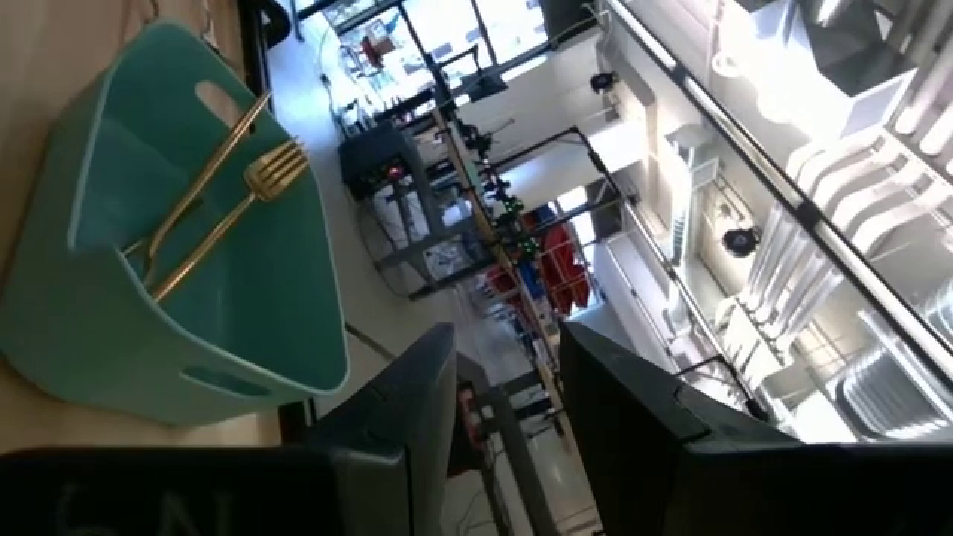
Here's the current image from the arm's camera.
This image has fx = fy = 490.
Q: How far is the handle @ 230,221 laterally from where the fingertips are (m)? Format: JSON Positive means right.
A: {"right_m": -0.159}
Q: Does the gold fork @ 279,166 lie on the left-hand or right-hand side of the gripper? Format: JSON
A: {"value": "left"}
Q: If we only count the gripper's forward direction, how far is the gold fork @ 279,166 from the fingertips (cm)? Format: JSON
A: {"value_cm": 24.8}
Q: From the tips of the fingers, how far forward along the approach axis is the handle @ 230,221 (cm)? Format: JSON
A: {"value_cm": 19.0}
